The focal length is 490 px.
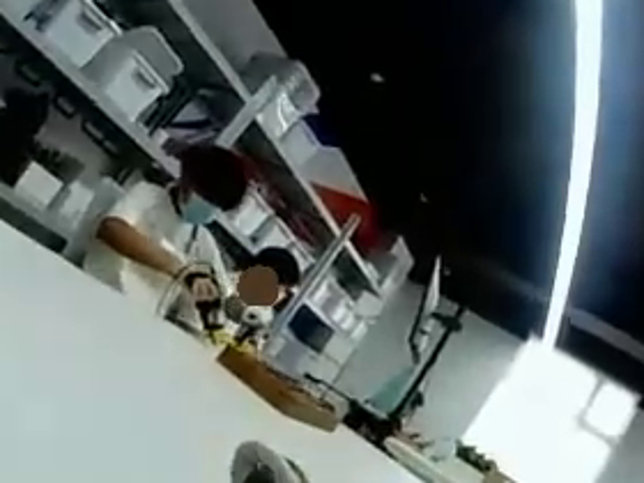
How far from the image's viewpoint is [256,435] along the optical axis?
65.5 cm

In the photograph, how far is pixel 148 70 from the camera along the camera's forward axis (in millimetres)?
1998

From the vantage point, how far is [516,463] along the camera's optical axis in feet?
14.669

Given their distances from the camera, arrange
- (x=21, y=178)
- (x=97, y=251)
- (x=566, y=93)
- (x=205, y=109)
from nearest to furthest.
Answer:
(x=97, y=251) < (x=21, y=178) < (x=566, y=93) < (x=205, y=109)

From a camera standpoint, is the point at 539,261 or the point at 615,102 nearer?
the point at 615,102

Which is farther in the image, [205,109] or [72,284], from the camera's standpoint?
[205,109]

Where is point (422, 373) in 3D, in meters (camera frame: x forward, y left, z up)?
(1.964, -0.426, -0.547)

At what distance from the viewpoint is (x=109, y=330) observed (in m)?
0.647

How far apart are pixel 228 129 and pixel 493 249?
9.425ft

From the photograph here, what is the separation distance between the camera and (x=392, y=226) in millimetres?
4942

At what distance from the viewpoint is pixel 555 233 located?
11.698 feet

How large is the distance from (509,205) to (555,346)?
2.309m

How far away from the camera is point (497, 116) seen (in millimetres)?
2902

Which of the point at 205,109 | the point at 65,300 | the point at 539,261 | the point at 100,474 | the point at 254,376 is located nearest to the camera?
the point at 100,474

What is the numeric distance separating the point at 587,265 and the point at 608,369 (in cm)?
191.3

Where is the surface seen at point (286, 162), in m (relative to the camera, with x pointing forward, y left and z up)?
(2.999, 0.217, 0.495)

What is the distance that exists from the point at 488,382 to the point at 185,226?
4.353m

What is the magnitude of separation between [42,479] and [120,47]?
82.92 inches

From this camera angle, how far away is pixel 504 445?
4.589 m

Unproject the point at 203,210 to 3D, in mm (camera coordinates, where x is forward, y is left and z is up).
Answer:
(1625, 401, 109)

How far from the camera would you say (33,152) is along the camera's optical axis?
6.731 feet

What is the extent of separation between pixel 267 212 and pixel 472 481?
227.4 cm

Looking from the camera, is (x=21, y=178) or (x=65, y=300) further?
(x=21, y=178)
